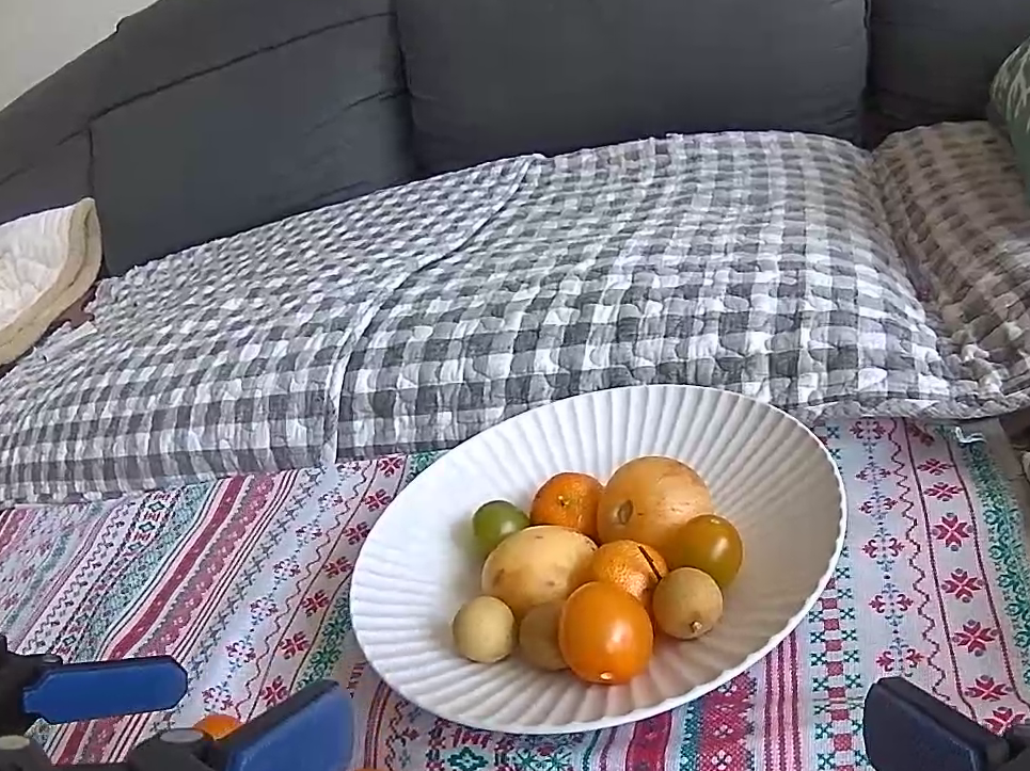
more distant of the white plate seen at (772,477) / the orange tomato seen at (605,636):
white plate
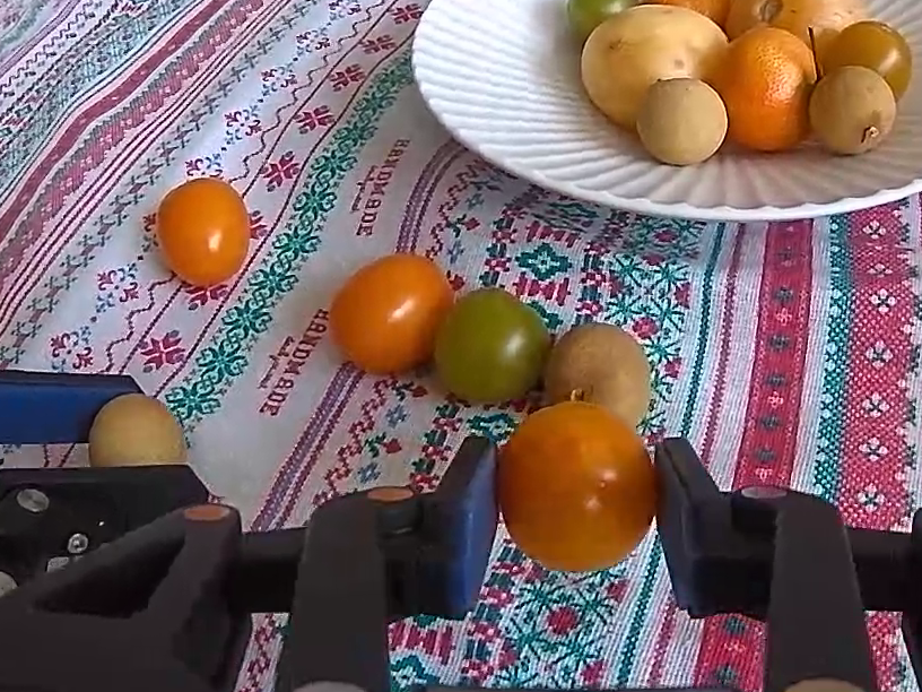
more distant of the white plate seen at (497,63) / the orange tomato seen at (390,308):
white plate
